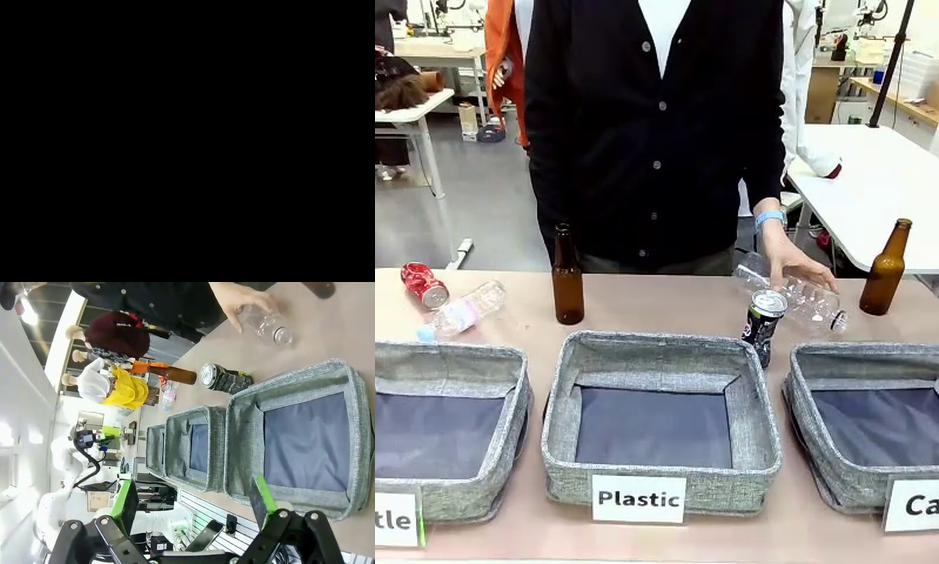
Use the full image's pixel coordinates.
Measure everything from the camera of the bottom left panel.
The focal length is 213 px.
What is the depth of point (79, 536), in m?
0.088
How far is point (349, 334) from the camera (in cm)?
26.8
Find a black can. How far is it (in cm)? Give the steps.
Pixel: (222, 377)
Opposite edges: (222, 391), (229, 370)
Span in pixels = √((229 - 222)² + (391 - 370)²) = 22 px
True span ≈ 5.2 cm
Distance = focal length · true span / span in pixels = 213 · 5.2 / 22 = 50.3 cm
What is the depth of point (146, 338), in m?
1.972
